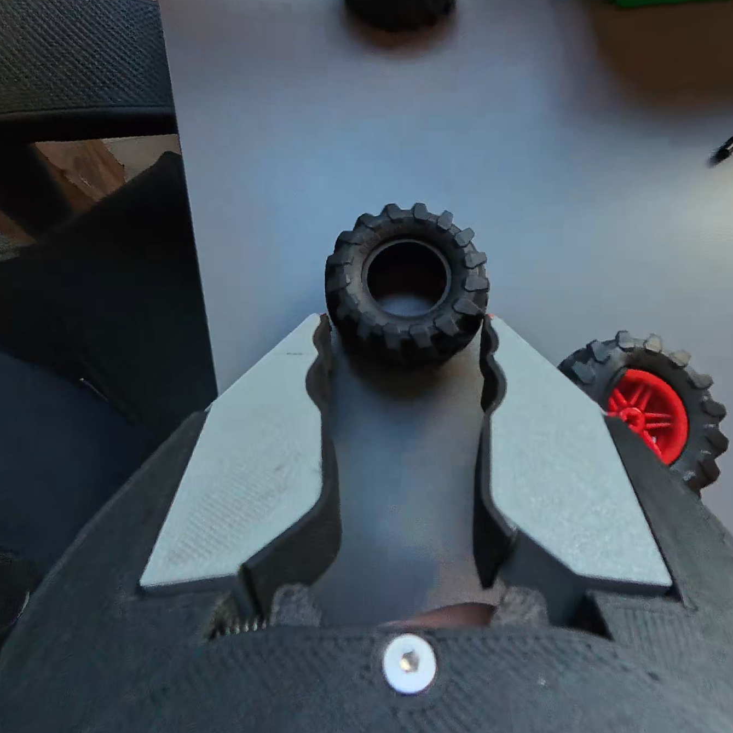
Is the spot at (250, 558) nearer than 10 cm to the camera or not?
Yes.

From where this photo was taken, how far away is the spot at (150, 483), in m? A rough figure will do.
About 0.08 m from the camera.

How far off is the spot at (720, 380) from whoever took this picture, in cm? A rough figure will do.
The camera is 15 cm from the spot at (720, 380).

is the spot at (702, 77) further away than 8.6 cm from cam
Yes.

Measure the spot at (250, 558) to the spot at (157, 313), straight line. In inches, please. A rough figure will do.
That's roughly 10 in.

